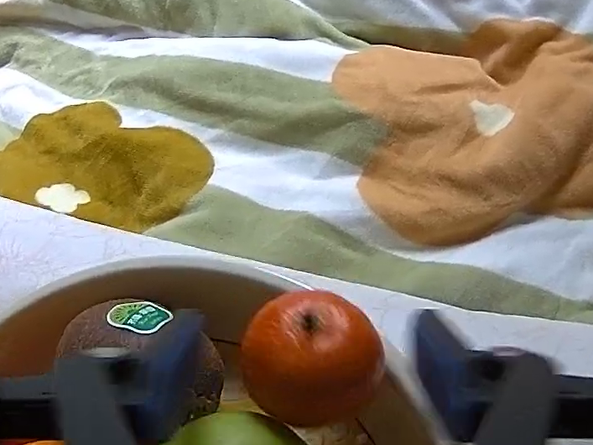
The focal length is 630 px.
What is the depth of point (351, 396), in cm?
12.4
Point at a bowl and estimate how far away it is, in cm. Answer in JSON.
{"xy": [414, 441], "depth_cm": 16.4}
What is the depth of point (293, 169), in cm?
51.0
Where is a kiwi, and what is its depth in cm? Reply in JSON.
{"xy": [125, 332], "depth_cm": 17.7}
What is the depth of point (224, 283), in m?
0.204
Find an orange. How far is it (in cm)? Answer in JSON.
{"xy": [314, 357], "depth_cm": 12.1}
